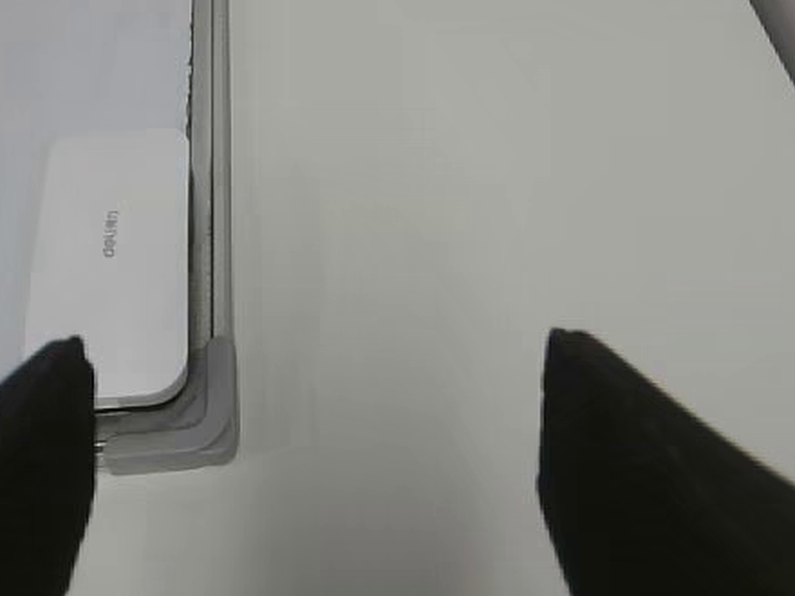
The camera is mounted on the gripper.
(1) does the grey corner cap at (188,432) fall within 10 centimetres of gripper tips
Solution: No.
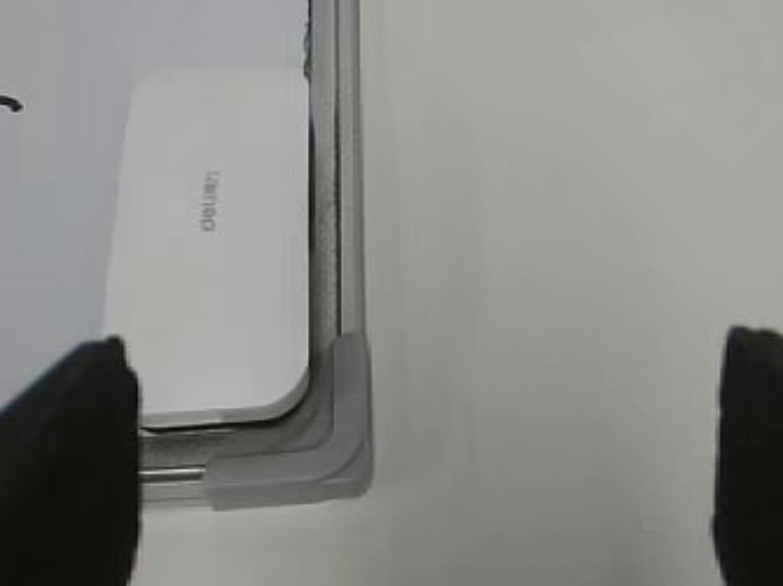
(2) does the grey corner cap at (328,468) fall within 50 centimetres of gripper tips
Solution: Yes.
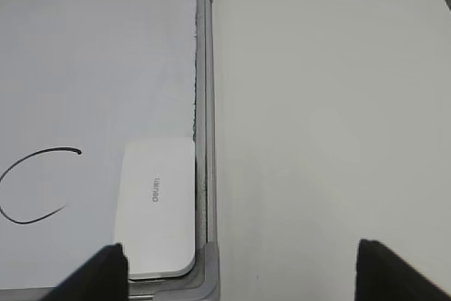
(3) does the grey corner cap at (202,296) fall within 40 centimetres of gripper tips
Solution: Yes.
